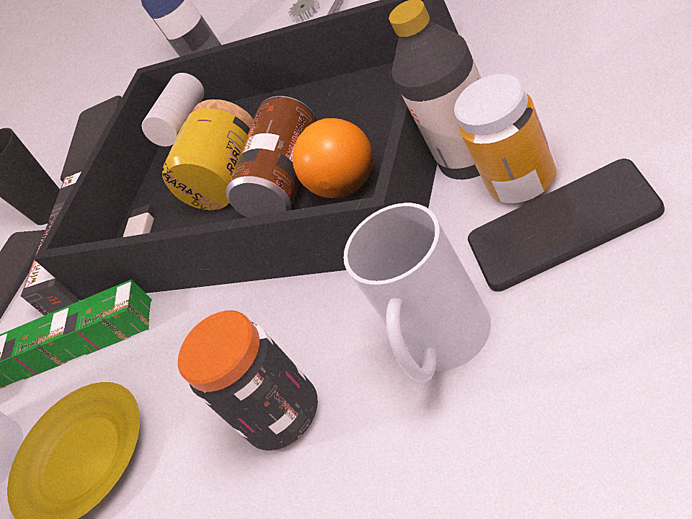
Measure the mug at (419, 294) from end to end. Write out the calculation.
True span ~ 13.3 cm
Endpoints: (374, 212), (459, 366)
Apparent span = sqrt((459 - 374)**2 + (366 - 212)**2) = 176 px
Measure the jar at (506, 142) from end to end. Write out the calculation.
True span ~ 10.8 cm
Endpoints: (480, 78), (529, 199)
Apparent span = sqrt((529 - 480)**2 + (199 - 78)**2) = 131 px
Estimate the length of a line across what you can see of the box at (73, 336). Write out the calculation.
True span ~ 5.2 cm
Endpoints: (61, 308), (81, 356)
Apparent span = sqrt((81 - 61)**2 + (356 - 308)**2) = 52 px
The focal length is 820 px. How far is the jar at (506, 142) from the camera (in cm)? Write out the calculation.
Distance = focal length * true span / apparent span = 820 * 10.8 / 131 = 67.6 cm
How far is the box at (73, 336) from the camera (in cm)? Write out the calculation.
Distance = focal length * true span / apparent span = 820 * 5.2 / 52 = 82.0 cm
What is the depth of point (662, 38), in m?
0.746
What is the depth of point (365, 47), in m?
0.900
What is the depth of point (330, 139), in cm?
74.6
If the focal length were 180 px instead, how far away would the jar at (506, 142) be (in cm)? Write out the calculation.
Distance = focal length * true span / apparent span = 180 * 10.8 / 131 = 14.8 cm
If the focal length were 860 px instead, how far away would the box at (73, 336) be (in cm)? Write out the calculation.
Distance = focal length * true span / apparent span = 860 * 5.2 / 52 = 86.0 cm
